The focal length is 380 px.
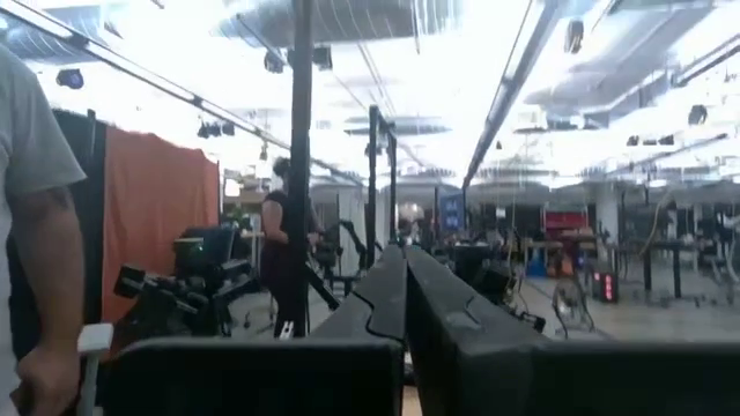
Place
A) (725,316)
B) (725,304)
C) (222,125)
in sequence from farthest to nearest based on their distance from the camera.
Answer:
(725,304) > (725,316) > (222,125)

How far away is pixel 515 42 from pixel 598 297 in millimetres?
3479

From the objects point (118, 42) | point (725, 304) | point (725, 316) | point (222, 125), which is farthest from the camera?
point (725, 304)

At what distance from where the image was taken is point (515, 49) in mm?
3163

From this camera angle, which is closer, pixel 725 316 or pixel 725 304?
pixel 725 316

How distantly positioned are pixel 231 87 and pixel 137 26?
0.912 meters

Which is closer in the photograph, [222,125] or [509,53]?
[509,53]

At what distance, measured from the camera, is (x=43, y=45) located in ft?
8.871

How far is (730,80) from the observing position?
3929 millimetres

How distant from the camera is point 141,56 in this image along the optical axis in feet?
10.177

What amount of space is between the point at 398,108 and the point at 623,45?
217.9cm

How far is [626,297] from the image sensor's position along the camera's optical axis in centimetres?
472.6

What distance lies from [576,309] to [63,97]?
5.799 meters

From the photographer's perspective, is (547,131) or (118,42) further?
(547,131)

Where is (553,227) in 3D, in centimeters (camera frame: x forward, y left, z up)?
(469.3, -233.7, -25.8)

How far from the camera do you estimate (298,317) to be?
0.825 m

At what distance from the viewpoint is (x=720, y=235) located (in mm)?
4601

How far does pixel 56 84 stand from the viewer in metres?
2.911

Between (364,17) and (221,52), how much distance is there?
4.132ft

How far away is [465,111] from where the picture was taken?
418.9 centimetres

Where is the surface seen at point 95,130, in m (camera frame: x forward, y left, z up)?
(2.277, 1.676, 0.471)

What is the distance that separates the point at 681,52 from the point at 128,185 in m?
4.922

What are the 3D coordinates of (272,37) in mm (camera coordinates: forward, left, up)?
(2995, 769, 1361)
